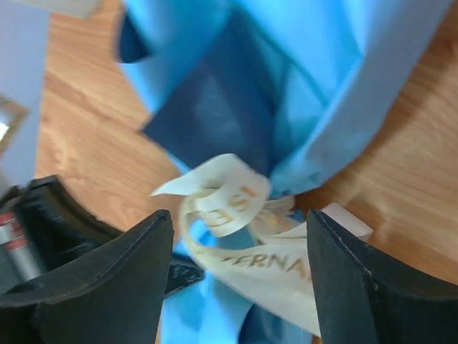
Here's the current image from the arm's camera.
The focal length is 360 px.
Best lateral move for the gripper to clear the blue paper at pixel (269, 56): left.
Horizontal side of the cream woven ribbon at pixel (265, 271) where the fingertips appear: left
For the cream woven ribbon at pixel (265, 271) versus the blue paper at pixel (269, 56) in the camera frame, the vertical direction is down.
